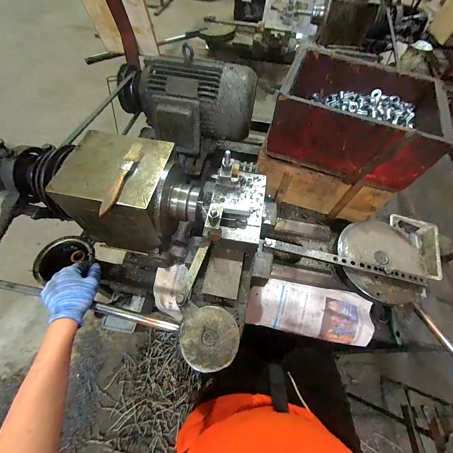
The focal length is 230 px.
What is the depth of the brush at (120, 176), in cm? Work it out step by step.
Opposite edges: (141, 144), (99, 216)
True span across the line of sight ≈ 14.0 cm
Apparent span = √((141 − 99)² + (216 − 144)²) = 83 px
Distance = focal length × true span / apparent span = 230 × 14.0 / 83 = 38.8 cm
